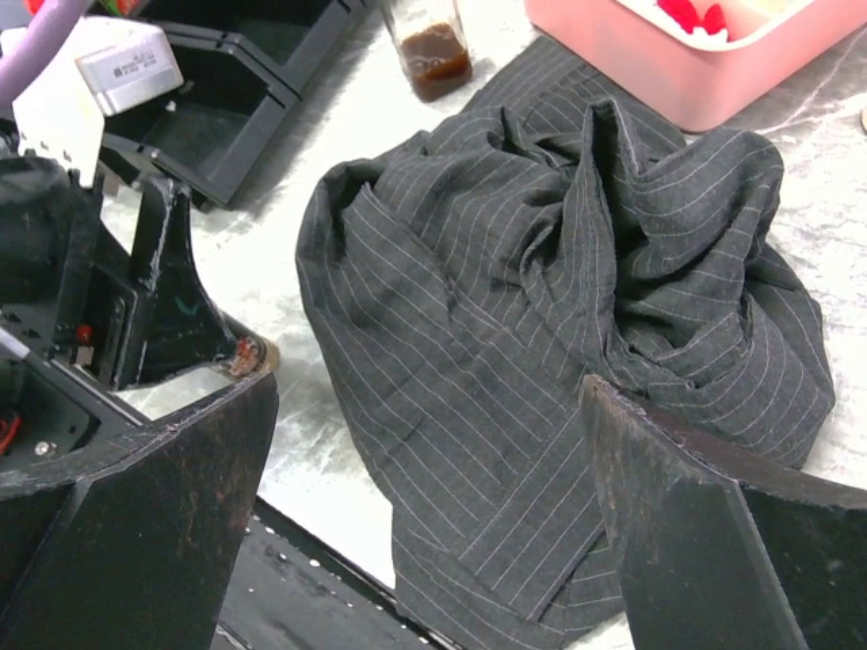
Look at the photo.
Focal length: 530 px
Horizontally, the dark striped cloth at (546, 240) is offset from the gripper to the right.
